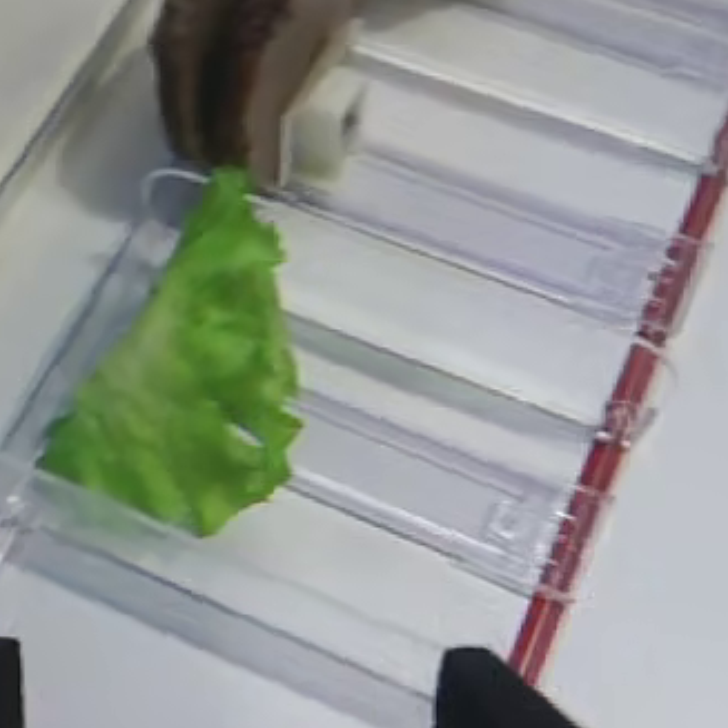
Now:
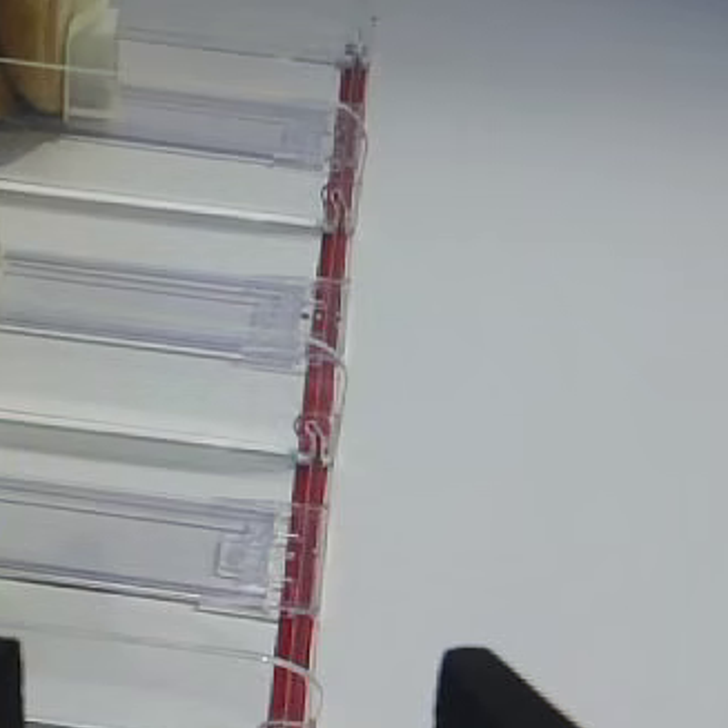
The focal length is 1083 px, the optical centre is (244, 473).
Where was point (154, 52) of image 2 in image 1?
out of view
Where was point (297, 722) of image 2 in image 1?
hidden
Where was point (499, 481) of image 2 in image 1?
out of view
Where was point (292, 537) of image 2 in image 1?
[568, 519]
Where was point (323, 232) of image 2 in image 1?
[702, 173]
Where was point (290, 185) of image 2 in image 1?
[682, 107]
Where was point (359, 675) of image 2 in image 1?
[595, 676]
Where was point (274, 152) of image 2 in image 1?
[678, 63]
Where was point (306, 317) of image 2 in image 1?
[652, 277]
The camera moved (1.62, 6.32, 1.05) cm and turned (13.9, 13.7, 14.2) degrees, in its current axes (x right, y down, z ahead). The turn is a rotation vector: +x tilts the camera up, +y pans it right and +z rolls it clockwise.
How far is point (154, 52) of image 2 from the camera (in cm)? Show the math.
Same point in image 1: out of view, so can't triangulate
Estimated depth ≈ 49.5 cm
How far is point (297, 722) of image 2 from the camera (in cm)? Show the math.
Same point in image 1: hidden, so can't triangulate
Estimated depth ≈ 30.3 cm
